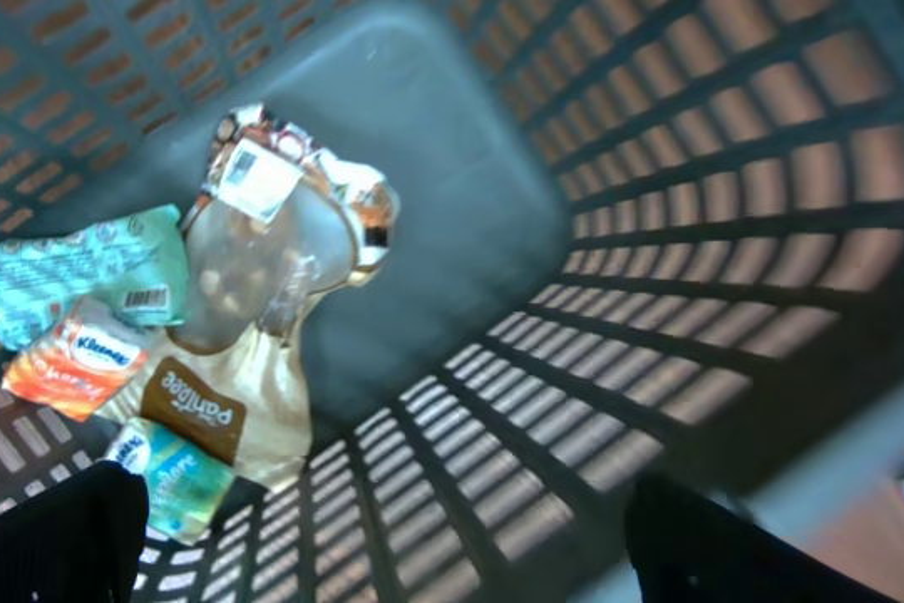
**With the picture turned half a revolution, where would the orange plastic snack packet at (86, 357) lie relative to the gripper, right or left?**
right

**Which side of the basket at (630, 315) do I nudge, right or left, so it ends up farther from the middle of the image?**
left

